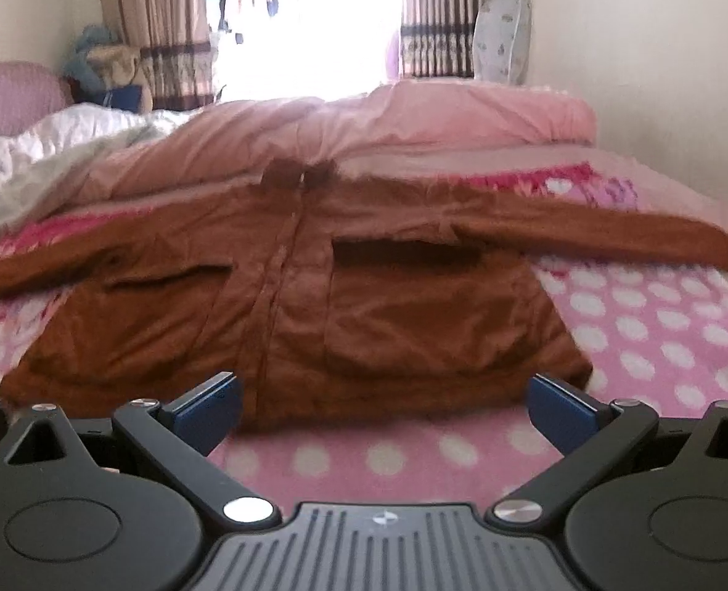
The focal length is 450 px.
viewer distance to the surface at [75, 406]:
34.2 cm
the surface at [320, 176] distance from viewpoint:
74.4 cm
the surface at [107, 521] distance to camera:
5.1 cm
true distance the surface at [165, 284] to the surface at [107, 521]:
48.5 cm
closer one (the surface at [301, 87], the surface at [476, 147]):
the surface at [476, 147]
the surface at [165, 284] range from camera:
49.4 cm
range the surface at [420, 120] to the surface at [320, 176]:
43.4 cm
